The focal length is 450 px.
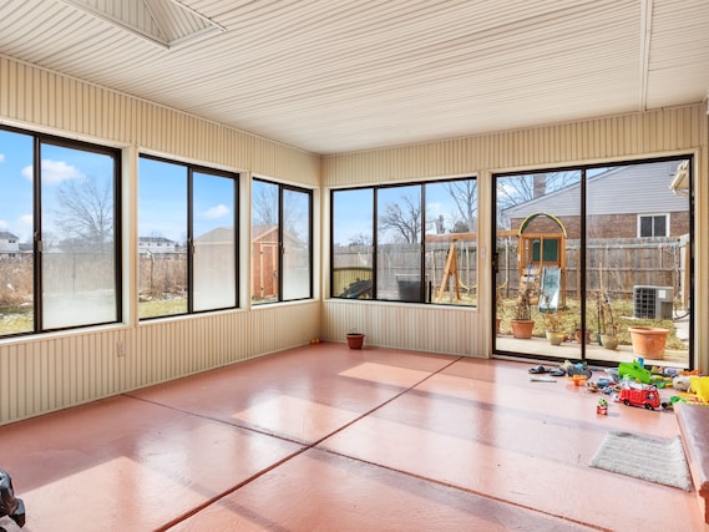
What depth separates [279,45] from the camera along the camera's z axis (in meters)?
3.53

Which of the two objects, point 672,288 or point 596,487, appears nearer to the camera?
point 596,487

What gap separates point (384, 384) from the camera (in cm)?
490

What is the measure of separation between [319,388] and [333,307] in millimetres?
2712

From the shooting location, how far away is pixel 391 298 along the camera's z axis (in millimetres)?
7098

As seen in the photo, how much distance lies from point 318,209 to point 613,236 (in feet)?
14.0

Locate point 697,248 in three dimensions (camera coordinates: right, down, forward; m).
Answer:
(3.72, -0.19, 5.03)

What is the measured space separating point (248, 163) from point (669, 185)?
529cm

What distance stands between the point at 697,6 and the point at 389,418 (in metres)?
3.67

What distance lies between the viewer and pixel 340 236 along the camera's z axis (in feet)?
24.6

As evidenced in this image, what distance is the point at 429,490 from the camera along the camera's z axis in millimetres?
2694

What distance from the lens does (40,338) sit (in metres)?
3.87

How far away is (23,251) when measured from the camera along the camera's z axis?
3.93 meters

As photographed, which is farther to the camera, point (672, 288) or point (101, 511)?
point (672, 288)

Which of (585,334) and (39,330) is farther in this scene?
(585,334)

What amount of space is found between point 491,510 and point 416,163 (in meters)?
5.04

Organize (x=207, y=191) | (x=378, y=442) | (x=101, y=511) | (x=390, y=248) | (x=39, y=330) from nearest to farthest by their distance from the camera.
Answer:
(x=101, y=511) → (x=378, y=442) → (x=39, y=330) → (x=207, y=191) → (x=390, y=248)

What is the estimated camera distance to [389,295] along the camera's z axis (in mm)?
7124

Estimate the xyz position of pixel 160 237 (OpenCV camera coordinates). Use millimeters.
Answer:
(-2210, -325, 5078)

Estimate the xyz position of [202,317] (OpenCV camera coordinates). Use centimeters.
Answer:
(-183, 61, 539)

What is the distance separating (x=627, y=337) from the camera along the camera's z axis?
628 centimetres

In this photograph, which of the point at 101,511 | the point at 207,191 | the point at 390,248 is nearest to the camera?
the point at 101,511

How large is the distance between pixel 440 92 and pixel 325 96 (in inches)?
45.9
